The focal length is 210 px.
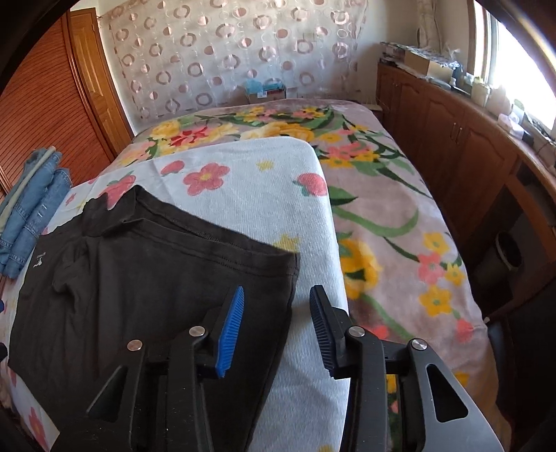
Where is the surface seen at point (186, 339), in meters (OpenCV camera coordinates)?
(-0.034, 0.038, 0.071)

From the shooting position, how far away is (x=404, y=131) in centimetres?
126.2

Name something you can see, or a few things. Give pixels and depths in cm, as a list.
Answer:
- flowered blanket (382,216): 51.0 cm
- pants (139,278): 15.8 cm

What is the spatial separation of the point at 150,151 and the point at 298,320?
1.131 m

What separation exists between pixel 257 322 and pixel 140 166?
31.1 cm

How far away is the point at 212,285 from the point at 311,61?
195.4cm

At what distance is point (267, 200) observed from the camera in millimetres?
209

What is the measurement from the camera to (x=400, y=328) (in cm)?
33.5

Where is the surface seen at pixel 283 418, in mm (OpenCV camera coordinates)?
(5, 108, 98)

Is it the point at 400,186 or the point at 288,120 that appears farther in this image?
the point at 288,120

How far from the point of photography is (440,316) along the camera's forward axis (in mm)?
332

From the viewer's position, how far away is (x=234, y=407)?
98 millimetres

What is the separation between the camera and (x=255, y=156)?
261 mm

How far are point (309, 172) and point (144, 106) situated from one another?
2.278m

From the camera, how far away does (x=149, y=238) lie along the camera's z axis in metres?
0.182

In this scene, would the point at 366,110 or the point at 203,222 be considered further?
the point at 366,110

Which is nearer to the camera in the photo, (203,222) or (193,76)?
(203,222)

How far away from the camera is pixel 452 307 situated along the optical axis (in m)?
0.337
